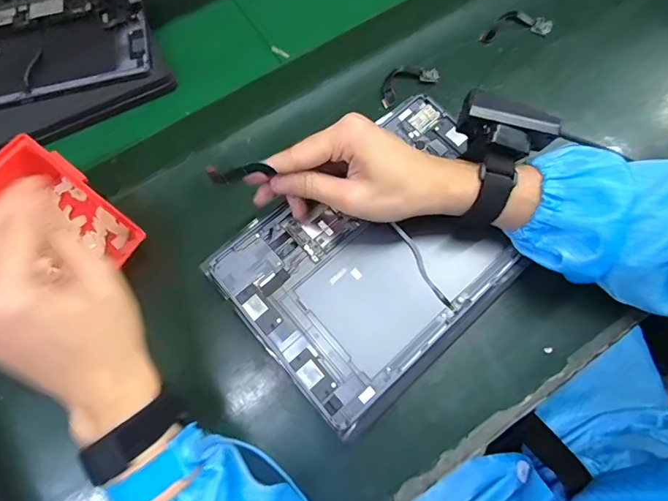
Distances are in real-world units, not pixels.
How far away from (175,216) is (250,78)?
17.4cm

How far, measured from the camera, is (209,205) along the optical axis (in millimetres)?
416

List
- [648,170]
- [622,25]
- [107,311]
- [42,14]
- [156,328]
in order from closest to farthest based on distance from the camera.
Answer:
[107,311], [648,170], [156,328], [42,14], [622,25]

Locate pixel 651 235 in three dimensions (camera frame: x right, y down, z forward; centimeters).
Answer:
(21.7, -1.2, 30.8)

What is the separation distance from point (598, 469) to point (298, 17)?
655mm

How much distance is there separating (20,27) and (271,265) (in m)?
0.405

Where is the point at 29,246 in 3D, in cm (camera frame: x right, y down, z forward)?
(-17.8, -0.3, 25.3)

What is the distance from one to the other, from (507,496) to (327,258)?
0.315 metres

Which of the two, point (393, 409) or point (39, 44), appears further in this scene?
point (39, 44)

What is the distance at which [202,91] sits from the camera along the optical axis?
0.465 metres

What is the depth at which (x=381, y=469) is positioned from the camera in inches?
13.51

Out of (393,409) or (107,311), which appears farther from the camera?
(393,409)

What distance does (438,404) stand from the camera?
0.359 metres

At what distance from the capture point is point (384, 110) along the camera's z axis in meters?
0.445

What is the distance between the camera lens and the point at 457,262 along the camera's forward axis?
0.368m

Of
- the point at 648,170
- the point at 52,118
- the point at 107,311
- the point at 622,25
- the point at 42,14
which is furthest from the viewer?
the point at 622,25

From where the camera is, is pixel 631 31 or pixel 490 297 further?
pixel 631 31

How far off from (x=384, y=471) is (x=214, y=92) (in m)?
0.395

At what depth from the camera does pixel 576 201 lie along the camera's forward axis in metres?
0.313

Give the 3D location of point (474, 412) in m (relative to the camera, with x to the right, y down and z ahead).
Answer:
(0.109, 0.125, 0.355)

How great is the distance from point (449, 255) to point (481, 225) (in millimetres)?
36

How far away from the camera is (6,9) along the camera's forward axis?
472 mm

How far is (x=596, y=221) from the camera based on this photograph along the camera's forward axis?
12.01 inches
